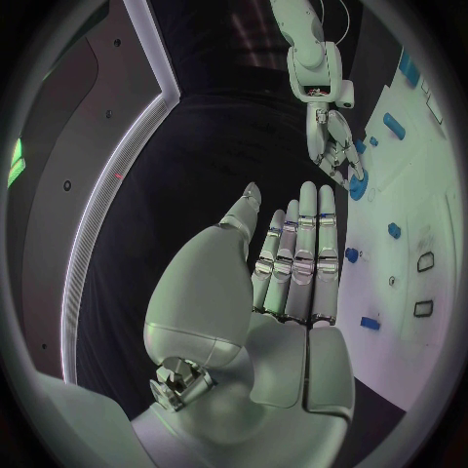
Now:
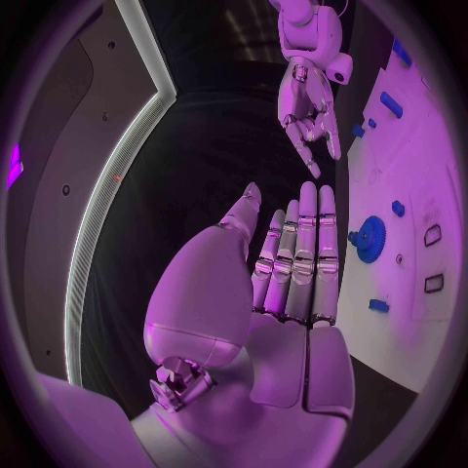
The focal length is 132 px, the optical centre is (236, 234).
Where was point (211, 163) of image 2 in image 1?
[212, 167]
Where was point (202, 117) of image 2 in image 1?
[205, 120]
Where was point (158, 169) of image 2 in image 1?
[160, 169]
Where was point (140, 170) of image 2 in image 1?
[142, 169]
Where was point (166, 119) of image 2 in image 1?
[169, 120]
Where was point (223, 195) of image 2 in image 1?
[224, 199]
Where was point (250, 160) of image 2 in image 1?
[251, 166]
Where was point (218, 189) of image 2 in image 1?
[219, 193]
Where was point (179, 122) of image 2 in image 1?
[182, 123]
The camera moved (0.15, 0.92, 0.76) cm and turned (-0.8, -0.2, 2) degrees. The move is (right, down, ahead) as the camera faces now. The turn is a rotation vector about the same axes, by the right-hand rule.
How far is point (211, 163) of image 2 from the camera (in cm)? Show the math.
In image 1: (212, 167)
Lens distortion: too large to triangulate
Depth: about 73.6 cm
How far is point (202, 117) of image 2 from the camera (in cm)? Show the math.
In image 1: (205, 120)
Lens distortion: too large to triangulate
Depth: about 90.2 cm
